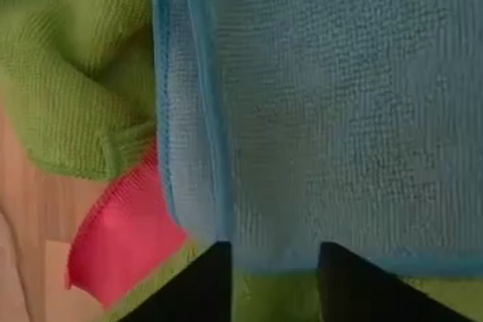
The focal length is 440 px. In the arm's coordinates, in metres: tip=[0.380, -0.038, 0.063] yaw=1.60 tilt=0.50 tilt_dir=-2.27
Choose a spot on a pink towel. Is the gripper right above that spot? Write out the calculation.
Pink towel: at (127, 238)
Where the gripper would land: (313, 249)
Gap right in the image ≈ -0.094 m
Gap up in the image ≈ -0.005 m (measured parallel to the ground, though from here the point appears above the landing spot)
Image right, in the arm's axes = (cos(yaw), sin(yaw)) = (cos(1.60), sin(1.60)) = (-0.029, 1.000)
Image up, in the arm's axes = (-sin(yaw), cos(yaw)) = (-1.000, -0.029)
Move = gap right × image right + gap up × image up = -0.094 × (-0.029, 1.000) + (-0.005) × (-1.000, -0.029) = (0.008, -0.094) m
New position = tip + move = (0.380, -0.038) + (0.008, -0.094) = (0.388, -0.132) m
Length of the move = √(0.008² + (-0.094)²) = 0.094 m
Lined up (within 0.02 m)? 0.094 ≥ 0.02, so no
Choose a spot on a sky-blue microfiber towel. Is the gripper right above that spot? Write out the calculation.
Sky-blue microfiber towel: at (417, 87)
Where the gripper would land: (313, 249)
Gap right in the image ≈ 0.030 m
Gap up in the image ≈ 0.047 m
Image right, in the arm's axes = (cos(yaw), sin(yaw)) = (cos(1.60), sin(1.60)) = (-0.029, 1.000)
Image up, in the arm's axes = (-sin(yaw), cos(yaw)) = (-1.000, -0.029)
Move = gap right × image right + gap up × image up = 0.030 × (-0.029, 1.000) + 0.047 × (-1.000, -0.029) = (-0.048, 0.029) m
New position = tip + move = (0.380, -0.038) + (-0.048, 0.029) = (0.332, -0.009) m
Length of the move = √((-0.048)² + 0.029²) = 0.056 m
Lined up (within 0.02 m)? 0.056 ≥ 0.02, so no
